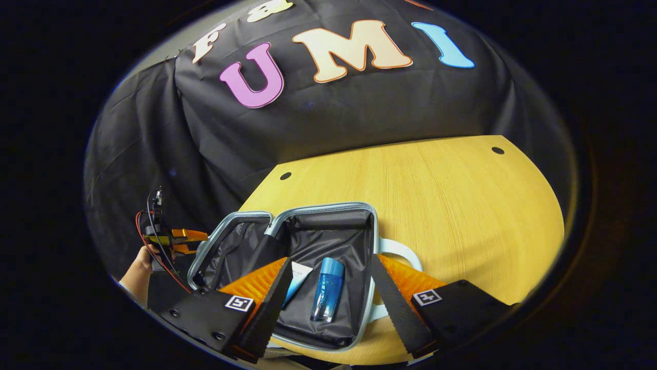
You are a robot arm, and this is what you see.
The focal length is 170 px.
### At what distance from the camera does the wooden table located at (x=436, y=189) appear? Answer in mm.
365 millimeters

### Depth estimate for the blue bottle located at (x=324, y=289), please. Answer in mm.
251 millimeters

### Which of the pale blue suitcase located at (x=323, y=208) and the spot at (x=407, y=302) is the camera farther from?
the pale blue suitcase located at (x=323, y=208)

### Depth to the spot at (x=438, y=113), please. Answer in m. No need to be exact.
0.46 meters

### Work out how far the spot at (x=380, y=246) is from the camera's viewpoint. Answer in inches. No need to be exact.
10 inches

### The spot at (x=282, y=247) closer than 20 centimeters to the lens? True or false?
false

